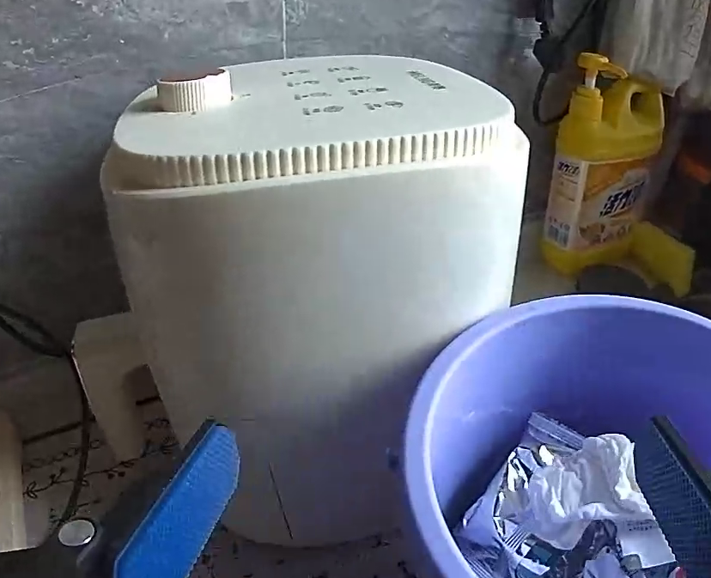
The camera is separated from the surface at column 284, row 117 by 21 centimeters.
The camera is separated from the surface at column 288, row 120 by 20 centimeters.
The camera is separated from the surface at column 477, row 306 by 24 centimeters.
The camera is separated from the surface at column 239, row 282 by 19 centimeters.
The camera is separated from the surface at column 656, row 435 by 9 centimeters.
